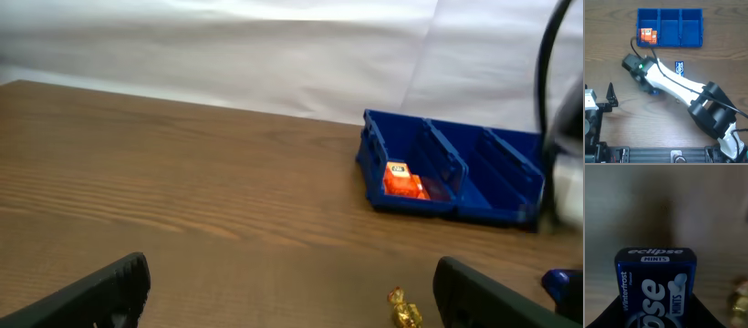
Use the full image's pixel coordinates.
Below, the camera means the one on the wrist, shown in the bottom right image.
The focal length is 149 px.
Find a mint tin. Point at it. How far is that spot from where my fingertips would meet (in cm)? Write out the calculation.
Where the fingertips would meet: at (660, 293), depth ≈ 9.9 cm
Mint tin: at (655, 278), depth ≈ 6.2 cm
Ahead = object depth - fingertip depth = 6.2 - 9.9 = -3.7 cm
Right of the fingertips ≈ -0.2 cm
Down from the fingertips ≈ -1.8 cm
Straight-line distance = √(ahead² + right² + down²) = √((-3.7)² + (-0.2)² + (-1.8)²) = 4.1 cm
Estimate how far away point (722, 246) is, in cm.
13.9
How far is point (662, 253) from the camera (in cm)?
6.7
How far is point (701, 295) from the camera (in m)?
0.153
